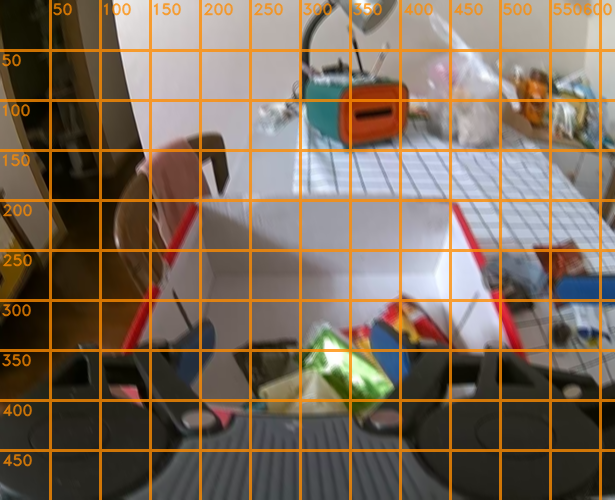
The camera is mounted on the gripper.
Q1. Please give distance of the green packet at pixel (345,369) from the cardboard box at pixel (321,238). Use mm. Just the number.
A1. 148

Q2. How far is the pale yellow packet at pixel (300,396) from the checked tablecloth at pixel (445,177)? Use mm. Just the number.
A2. 500

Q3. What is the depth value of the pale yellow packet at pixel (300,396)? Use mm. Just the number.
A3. 229

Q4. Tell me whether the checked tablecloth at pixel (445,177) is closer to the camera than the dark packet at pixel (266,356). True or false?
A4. False

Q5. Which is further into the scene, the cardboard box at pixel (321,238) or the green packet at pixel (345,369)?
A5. cardboard box

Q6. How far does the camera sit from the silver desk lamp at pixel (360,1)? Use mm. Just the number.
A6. 567

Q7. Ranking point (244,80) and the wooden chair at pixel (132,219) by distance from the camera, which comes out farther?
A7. point (244,80)

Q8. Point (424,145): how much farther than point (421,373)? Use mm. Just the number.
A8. 600

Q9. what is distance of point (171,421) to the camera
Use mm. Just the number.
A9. 58

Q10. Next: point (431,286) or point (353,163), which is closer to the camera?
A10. point (431,286)

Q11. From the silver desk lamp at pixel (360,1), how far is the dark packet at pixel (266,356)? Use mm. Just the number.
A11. 753

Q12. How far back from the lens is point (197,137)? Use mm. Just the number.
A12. 695

